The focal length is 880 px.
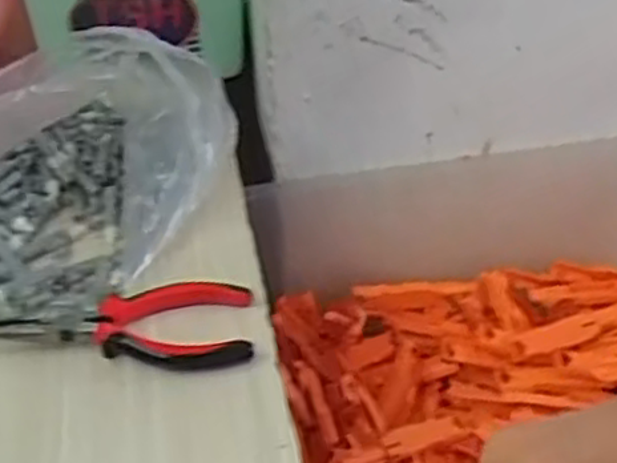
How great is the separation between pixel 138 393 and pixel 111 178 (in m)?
0.190

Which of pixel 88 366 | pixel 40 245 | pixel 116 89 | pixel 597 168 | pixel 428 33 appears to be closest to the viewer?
pixel 88 366

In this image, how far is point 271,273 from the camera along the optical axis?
75.9cm

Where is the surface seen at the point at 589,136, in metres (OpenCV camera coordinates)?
(0.240, -0.082, 0.773)

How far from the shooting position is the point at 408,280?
801mm

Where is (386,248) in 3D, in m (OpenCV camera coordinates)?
(0.068, 0.015, 0.783)

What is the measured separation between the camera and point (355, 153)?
73.3 centimetres

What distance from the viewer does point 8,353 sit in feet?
1.612

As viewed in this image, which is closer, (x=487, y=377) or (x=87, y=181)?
(x=87, y=181)

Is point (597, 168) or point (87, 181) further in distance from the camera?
point (597, 168)

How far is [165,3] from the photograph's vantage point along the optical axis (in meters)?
0.706

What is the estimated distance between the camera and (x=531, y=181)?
0.786 meters

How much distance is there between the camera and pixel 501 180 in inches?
30.74

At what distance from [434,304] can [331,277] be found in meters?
0.102

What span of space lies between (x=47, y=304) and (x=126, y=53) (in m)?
0.195

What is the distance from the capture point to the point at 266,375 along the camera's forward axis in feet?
1.564

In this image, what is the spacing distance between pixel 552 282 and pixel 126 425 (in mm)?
486

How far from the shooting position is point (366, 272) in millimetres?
787

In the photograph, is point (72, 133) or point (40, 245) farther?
point (72, 133)

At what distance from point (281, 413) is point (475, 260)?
1.288 feet

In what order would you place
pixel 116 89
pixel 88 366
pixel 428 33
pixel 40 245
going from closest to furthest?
pixel 88 366 < pixel 40 245 < pixel 116 89 < pixel 428 33

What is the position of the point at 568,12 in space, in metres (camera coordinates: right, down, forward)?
(0.203, -0.172, 0.705)

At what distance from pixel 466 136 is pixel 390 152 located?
6.6 centimetres
